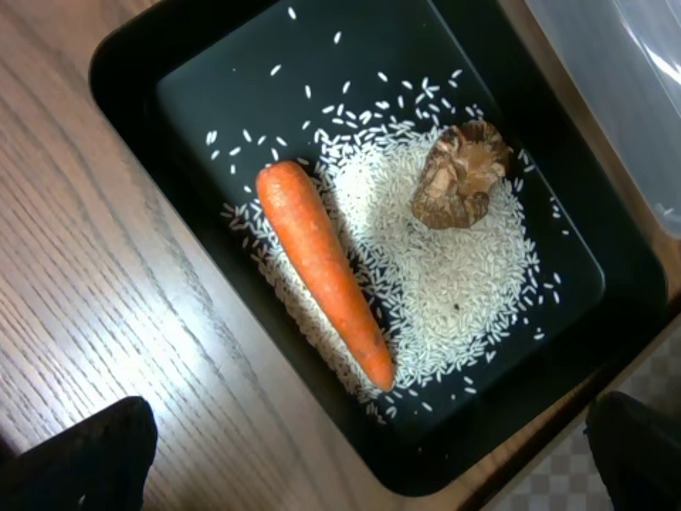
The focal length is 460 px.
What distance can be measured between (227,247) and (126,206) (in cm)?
5.8

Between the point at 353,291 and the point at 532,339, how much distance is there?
11.6 cm

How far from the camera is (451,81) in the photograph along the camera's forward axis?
258 mm

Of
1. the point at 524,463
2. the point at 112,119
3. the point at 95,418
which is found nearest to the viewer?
the point at 95,418

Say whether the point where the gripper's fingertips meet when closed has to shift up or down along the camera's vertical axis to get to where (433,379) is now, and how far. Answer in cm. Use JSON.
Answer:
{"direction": "down", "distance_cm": 3.9}

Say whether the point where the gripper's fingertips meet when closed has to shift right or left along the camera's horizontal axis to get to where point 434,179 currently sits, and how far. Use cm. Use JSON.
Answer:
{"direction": "right", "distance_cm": 4.4}

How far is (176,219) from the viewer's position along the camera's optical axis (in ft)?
0.842

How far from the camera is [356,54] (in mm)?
255

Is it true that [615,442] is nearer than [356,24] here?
Yes

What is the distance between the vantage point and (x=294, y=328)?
0.259 m

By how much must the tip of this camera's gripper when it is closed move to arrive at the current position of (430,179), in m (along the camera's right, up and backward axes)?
(0.042, 0.074, -0.145)

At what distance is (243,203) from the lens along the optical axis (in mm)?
256

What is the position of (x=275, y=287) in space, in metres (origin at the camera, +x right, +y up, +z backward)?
(-0.035, -0.018, -0.258)

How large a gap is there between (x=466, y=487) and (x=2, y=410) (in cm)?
26.5

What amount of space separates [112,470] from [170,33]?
0.697ft

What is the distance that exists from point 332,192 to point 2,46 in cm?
18.5

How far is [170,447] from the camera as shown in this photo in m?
0.264

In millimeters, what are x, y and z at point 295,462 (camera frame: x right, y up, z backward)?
(-25, -120, -269)

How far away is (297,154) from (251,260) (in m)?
0.064

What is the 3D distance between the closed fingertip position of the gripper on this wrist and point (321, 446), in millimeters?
191

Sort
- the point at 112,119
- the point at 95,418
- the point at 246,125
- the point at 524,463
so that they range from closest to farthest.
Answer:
the point at 95,418 → the point at 112,119 → the point at 246,125 → the point at 524,463

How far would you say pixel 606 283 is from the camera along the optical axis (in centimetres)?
26.9

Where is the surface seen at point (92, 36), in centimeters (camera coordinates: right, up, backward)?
(-12.9, 11.5, -25.0)

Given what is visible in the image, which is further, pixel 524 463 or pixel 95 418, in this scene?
pixel 524 463

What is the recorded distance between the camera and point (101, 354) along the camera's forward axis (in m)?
0.259

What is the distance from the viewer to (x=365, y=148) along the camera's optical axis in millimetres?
256
